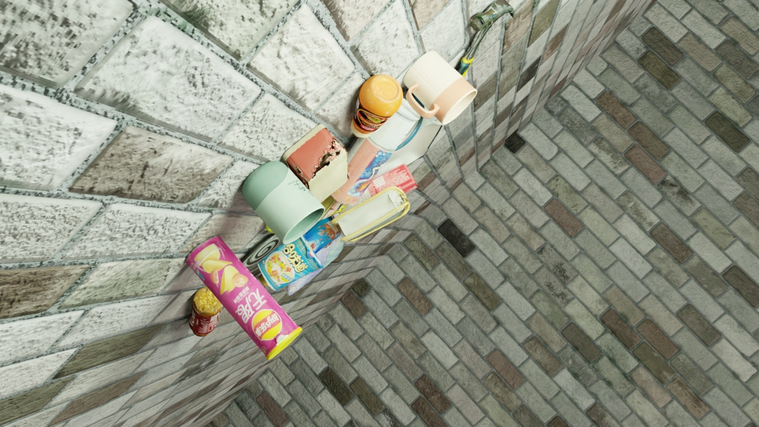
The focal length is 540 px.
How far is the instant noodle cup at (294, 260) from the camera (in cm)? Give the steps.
Edges: (262, 276), (313, 250)
Physical span parallel to the image plane: about 11.8 cm
Span in pixels = sqrt((313 - 262)^2 + (276 - 250)^2) = 57 px
Distance = focal length * physical span / span in pixels = 540 * 11.8 / 57 = 111.8 cm
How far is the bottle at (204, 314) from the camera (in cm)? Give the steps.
Edges: (207, 287), (200, 336)
Physical span parallel to the image plane: about 10.3 cm
Span in pixels = sqrt((207 - 200)^2 + (336 - 287)^2) = 49 px
Distance = focal length * physical span / span in pixels = 540 * 10.3 / 49 = 113.5 cm
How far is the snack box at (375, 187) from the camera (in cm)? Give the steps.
Edges: (331, 212), (412, 176)
Physical span parallel to the image plane: about 20.6 cm
Span in pixels = sqrt((412 - 331)^2 + (212 - 176)^2) = 89 px
Distance = focal length * physical span / span in pixels = 540 * 20.6 / 89 = 125.0 cm
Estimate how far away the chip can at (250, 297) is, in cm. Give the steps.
Edges: (200, 244), (287, 346)
Physical span parallel to the image plane: about 21.8 cm
Span in pixels = sqrt((287 - 200)^2 + (346 - 244)^2) = 134 px
Distance = focal length * physical span / span in pixels = 540 * 21.8 / 134 = 87.9 cm
